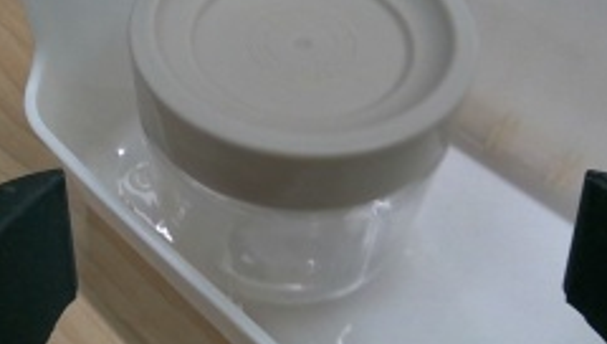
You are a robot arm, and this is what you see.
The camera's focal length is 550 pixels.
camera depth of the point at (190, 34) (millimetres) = 126
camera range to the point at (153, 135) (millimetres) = 120
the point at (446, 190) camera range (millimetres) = 210
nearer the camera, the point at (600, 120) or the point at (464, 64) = point at (464, 64)
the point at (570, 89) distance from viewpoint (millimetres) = 188
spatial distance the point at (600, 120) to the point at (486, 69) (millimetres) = 41
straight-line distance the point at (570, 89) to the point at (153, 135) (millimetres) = 141
